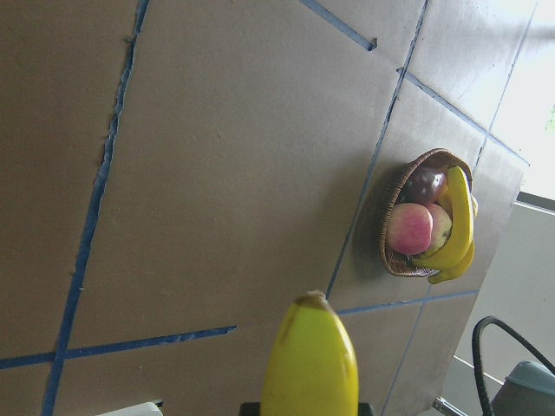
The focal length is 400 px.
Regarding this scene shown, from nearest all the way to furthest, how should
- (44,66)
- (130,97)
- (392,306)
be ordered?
1. (44,66)
2. (130,97)
3. (392,306)

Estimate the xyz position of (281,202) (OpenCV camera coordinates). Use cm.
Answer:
(0.4, -1.0, 50.3)

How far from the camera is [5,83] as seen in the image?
0.277 m

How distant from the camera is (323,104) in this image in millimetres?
499

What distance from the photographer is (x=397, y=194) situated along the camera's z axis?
609 millimetres

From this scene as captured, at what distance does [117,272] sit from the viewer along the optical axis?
1.245ft

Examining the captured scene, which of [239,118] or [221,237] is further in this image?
[221,237]

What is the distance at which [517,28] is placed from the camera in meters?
0.816

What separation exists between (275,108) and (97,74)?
0.193 meters

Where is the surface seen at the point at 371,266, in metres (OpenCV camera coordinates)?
(0.165, 0.099, 0.712)

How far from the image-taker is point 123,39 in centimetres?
31.9

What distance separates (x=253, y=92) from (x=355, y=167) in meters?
0.223

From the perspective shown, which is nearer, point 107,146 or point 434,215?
point 107,146

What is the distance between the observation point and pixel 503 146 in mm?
973

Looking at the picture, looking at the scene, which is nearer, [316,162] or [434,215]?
[316,162]

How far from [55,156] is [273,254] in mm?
287

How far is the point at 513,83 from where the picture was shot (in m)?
0.895

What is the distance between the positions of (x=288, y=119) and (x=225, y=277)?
200 mm

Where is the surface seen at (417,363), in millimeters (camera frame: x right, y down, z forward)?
(359, 395, 1037)

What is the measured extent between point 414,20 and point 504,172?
62.9cm

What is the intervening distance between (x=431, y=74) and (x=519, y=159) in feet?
1.967

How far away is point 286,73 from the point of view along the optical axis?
0.444 m

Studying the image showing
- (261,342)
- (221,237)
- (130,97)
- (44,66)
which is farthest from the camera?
(261,342)
